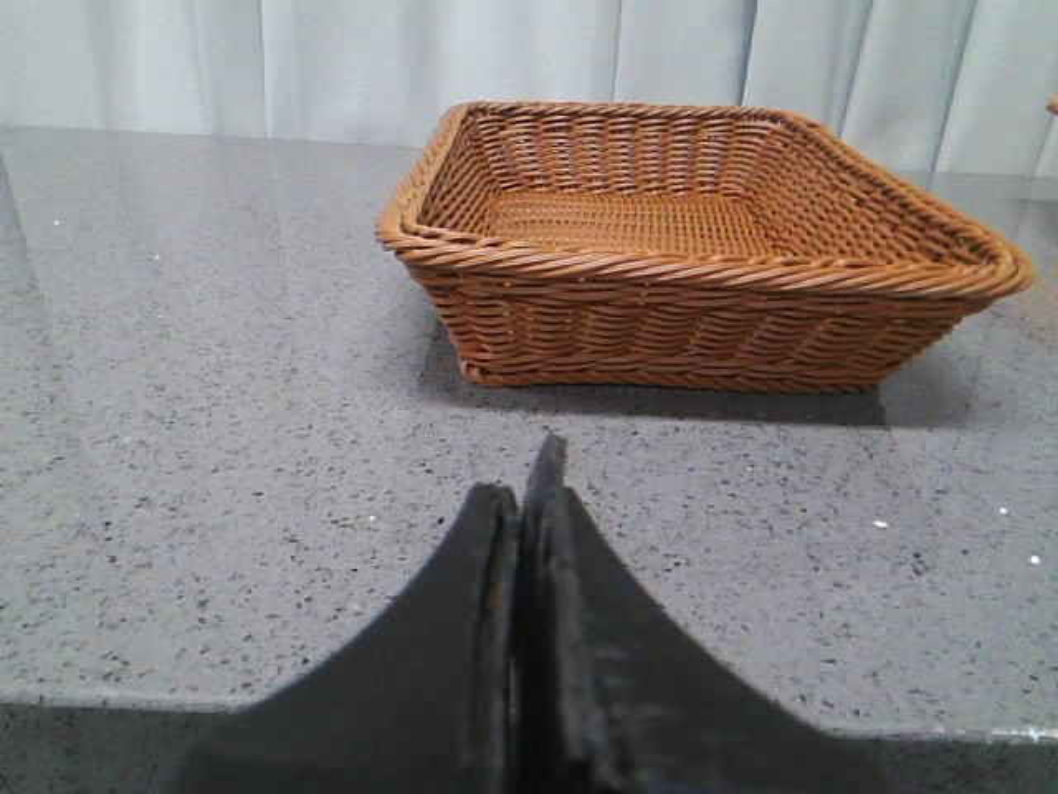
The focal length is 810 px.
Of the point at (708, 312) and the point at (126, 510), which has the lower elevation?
The point at (126, 510)
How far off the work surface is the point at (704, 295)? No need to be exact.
54mm
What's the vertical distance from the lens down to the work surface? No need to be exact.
153mm
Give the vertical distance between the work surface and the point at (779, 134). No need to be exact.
58mm
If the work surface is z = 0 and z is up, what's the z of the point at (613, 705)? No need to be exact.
101mm
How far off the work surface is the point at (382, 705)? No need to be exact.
101mm
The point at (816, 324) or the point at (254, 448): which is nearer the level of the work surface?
The point at (254, 448)
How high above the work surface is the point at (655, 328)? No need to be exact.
36mm
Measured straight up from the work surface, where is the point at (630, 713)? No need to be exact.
102mm
